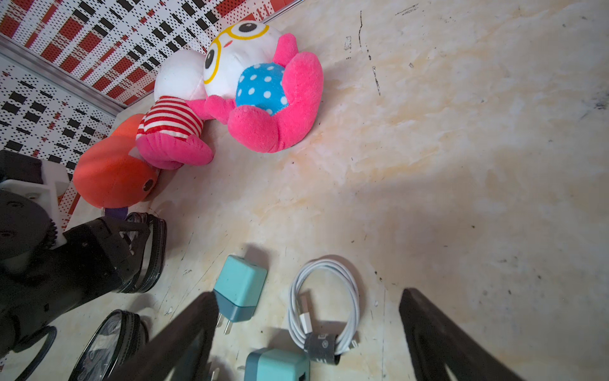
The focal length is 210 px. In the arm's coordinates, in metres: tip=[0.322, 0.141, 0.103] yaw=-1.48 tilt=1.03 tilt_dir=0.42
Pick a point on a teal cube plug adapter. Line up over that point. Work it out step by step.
Teal cube plug adapter: pixel (238, 289)
Where the gripper would land: (364, 309)
Gap right in the picture ≈ -0.109 m
Gap up in the picture ≈ 0.014 m
Picture right, in the arm's axes = (cos(yaw), sin(yaw)) = (cos(-1.48), sin(-1.48)) = (0.091, -0.996)
Picture up, in the arm's axes = (-sin(yaw), cos(yaw)) = (0.996, 0.091)
Move = gap right · picture right + gap up · picture up = -0.109 · (0.091, -0.996) + 0.014 · (0.996, 0.091) = (0.004, 0.110) m
Target = tip + move = (0.322, 0.141) + (0.004, 0.110) = (0.326, 0.251) m
Length of the move = √(0.004² + 0.110²) = 0.110 m
Lined up already (within 0.02 m)? 0.110 ≥ 0.02, so no
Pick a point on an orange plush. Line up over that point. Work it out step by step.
Orange plush: pixel (115, 179)
Where the gripper would land: (364, 309)
Gap right in the picture ≈ -0.325 m
Gap up in the picture ≈ 0.151 m
Picture right, in the arm's axes = (cos(yaw), sin(yaw)) = (cos(-1.48), sin(-1.48)) = (0.091, -0.996)
Picture up, in the arm's axes = (-sin(yaw), cos(yaw)) = (0.996, 0.091)
Move = gap right · picture right + gap up · picture up = -0.325 · (0.091, -0.996) + 0.151 · (0.996, 0.091) = (0.121, 0.337) m
Target = tip + move = (0.322, 0.141) + (0.121, 0.337) = (0.443, 0.478) m
Length of the move = √(0.121² + 0.337²) = 0.358 m
Lined up already (within 0.02 m)? 0.358 ≥ 0.02, so no
